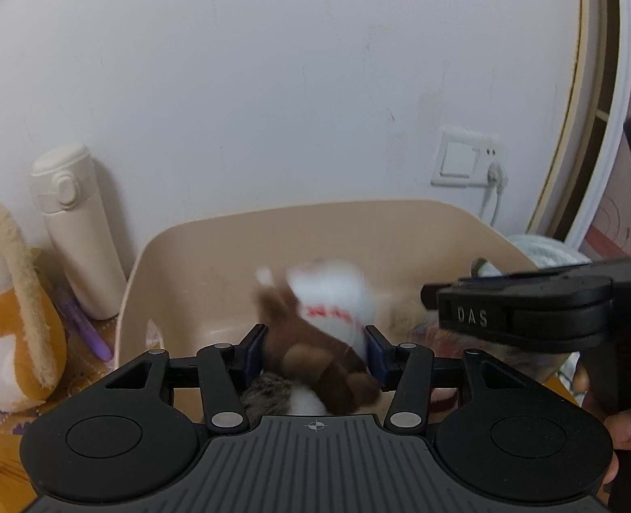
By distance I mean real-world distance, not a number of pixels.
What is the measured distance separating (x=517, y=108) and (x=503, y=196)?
178mm

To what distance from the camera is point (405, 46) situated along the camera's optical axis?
278 millimetres

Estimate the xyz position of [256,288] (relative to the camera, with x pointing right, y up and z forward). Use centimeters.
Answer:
(-5.3, -2.8, 27.0)

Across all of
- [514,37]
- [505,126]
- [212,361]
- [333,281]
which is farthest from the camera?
[505,126]

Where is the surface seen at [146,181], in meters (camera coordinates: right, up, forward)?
(-0.175, 0.078, 0.272)

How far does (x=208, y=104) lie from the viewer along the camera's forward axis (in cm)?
25.3

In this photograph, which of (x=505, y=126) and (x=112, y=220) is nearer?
(x=112, y=220)

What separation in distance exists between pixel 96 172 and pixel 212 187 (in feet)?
0.430

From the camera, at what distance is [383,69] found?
29.0 cm

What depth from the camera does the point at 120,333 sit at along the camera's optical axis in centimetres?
12.6

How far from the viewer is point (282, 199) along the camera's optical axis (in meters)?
0.346

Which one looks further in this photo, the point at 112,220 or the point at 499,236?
the point at 112,220

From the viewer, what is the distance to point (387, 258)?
0.307 meters

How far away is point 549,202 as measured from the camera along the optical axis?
0.554 m

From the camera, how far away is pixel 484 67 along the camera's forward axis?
0.321 meters

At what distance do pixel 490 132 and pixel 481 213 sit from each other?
0.157 meters

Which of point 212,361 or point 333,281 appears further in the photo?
point 333,281

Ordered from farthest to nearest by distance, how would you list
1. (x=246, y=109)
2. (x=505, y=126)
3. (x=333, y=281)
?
(x=505, y=126)
(x=246, y=109)
(x=333, y=281)

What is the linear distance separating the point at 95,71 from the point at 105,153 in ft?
0.282

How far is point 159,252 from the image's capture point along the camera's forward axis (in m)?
0.198

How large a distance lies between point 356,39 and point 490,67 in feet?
0.746

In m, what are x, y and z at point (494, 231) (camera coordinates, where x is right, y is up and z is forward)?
(0.167, 0.024, 0.248)

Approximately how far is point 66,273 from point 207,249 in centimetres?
16.0
